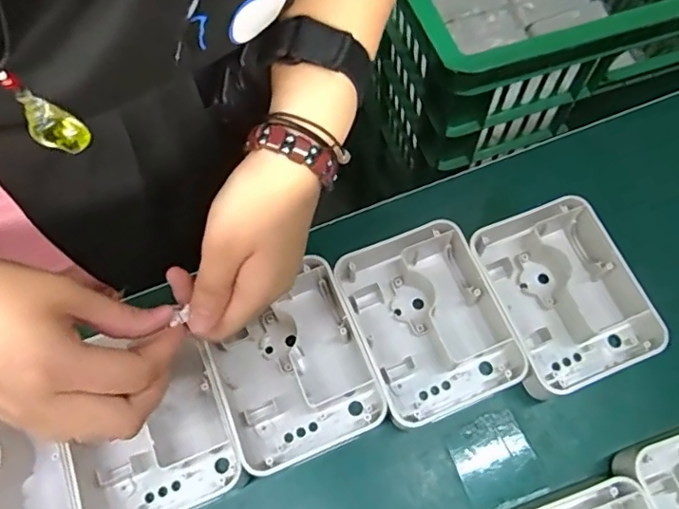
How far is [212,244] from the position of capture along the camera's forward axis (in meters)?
0.279

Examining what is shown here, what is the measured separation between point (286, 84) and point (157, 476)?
269mm

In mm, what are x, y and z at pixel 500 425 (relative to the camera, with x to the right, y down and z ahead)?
(112, 119, 373)

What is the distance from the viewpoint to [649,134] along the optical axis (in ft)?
1.834

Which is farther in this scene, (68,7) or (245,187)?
(245,187)

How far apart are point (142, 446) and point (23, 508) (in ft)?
0.267

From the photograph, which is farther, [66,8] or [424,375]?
[424,375]

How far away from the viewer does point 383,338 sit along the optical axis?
40.6 centimetres

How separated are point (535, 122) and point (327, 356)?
0.323 meters

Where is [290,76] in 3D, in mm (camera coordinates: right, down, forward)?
(-26, -96, 297)

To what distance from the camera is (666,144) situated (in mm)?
541

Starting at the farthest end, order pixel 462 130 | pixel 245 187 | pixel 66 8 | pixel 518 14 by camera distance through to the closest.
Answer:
pixel 518 14 > pixel 462 130 > pixel 245 187 > pixel 66 8

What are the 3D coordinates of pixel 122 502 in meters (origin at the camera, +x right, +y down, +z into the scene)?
(-0.142, 0.163, 0.371)

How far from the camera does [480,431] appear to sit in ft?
1.226

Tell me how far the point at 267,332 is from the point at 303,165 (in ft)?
0.534

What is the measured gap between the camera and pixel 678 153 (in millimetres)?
528

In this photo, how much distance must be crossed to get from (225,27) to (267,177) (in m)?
0.071

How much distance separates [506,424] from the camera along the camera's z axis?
0.373 meters

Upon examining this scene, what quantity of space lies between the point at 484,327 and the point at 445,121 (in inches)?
7.60

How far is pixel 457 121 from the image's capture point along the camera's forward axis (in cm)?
48.0

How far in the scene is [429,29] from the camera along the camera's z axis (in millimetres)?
423

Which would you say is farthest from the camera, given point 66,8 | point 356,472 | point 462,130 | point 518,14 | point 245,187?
point 518,14
